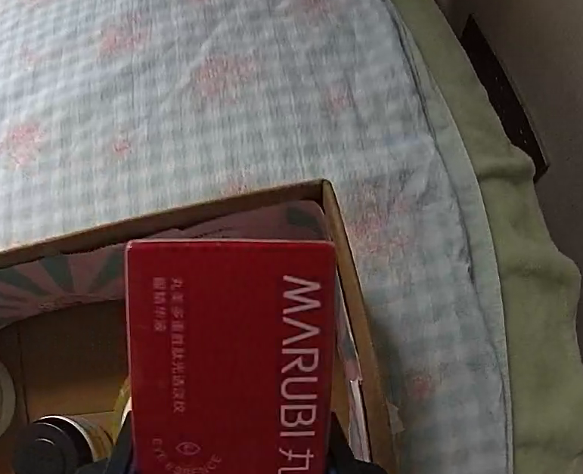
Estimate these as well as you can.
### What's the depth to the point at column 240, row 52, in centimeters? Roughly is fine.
35 cm

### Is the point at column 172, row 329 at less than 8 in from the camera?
Yes

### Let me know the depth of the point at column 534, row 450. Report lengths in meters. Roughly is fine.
0.25 m

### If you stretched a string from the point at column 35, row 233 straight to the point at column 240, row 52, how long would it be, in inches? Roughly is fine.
8 in

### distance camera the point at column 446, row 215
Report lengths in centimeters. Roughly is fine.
29 cm

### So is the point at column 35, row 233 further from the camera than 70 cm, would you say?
No

